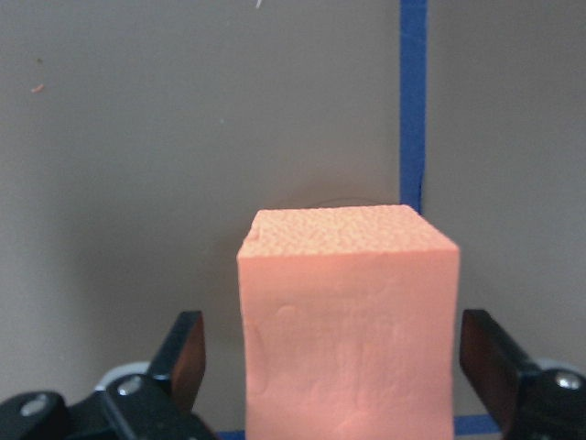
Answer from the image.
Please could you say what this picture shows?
The picture shows a pinkish-orange block between two dark gripper fingers on a grey surface marked with blue tape.

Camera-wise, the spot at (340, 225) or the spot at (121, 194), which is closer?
the spot at (340, 225)

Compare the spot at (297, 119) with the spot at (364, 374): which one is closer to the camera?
the spot at (364, 374)

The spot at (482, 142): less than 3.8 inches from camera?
no

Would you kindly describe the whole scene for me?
A pinkish-orange block sits on a plain grey surface, with a black gripper finger on either side of it. Strips of blue tape run along the surface behind and beside the block. A few tiny specks are visible towards the upper left.

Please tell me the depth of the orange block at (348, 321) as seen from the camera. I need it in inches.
4.6 inches

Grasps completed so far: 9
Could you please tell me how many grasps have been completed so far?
9 grasps.

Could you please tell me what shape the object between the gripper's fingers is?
It is a rectangular block with flat faces.

